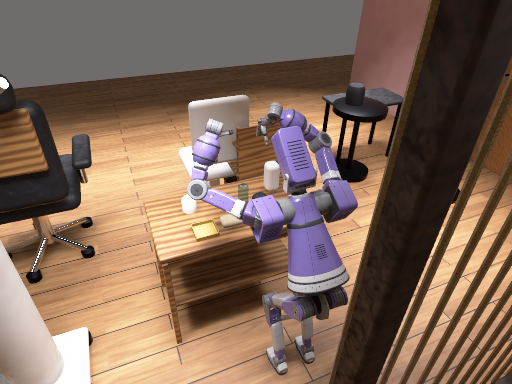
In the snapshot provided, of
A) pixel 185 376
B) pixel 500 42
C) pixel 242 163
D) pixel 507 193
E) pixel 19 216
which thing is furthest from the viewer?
pixel 507 193

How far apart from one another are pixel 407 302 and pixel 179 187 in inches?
124.50

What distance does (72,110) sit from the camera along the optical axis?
5306 mm

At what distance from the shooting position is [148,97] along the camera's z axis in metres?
5.790

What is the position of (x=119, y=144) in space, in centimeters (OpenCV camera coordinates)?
(-170.1, -59.2, 447.1)

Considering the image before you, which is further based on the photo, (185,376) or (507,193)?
(507,193)

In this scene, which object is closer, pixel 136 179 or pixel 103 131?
pixel 136 179

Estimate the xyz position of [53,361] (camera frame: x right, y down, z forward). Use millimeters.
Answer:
(-1097, 918, 1942)

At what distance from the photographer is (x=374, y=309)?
0.789 m

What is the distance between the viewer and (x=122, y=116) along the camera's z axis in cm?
516.4

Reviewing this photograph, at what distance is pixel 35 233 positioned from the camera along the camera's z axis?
3116mm

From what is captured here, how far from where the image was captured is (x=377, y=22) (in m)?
5.268

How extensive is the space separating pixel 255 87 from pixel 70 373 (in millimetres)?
5221

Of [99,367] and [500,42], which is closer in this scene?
[500,42]

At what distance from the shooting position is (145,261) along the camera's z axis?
2.872 m

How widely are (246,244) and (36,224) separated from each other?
5.936 feet

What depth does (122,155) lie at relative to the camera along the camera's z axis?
13.939 feet

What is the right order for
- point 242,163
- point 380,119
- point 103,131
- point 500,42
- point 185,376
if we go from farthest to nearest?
point 103,131, point 380,119, point 242,163, point 185,376, point 500,42

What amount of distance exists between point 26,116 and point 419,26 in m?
4.601

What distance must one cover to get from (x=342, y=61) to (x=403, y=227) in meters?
7.806

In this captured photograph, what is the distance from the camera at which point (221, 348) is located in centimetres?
227.6

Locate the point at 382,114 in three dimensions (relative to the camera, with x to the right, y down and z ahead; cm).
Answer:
(120.6, -73.9, 341.8)

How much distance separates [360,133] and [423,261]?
4.380m
